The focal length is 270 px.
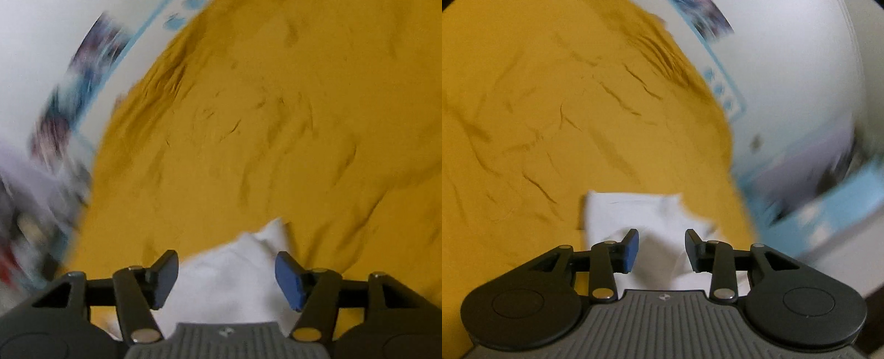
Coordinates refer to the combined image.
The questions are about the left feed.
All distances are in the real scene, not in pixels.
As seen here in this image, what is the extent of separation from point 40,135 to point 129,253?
6.530 feet

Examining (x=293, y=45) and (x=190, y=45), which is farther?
(x=190, y=45)

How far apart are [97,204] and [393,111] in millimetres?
1452

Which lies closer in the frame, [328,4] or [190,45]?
[328,4]

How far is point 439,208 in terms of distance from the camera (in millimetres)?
138

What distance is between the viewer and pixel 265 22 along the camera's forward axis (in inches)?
34.84

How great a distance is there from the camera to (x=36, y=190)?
6.591ft

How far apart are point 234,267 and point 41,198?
91.94 inches

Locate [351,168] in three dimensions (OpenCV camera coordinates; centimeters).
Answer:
(11.7, -1.1, 22.8)

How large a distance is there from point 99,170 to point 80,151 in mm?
681

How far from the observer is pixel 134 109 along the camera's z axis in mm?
1478

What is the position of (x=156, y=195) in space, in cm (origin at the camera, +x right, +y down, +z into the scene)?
(-16.6, 3.9, 69.1)

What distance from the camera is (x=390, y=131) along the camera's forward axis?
208 millimetres

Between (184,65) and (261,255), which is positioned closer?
(261,255)

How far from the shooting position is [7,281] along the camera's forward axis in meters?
2.130

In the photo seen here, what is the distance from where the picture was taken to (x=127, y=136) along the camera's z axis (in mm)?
1451

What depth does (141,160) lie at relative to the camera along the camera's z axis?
1.152 metres
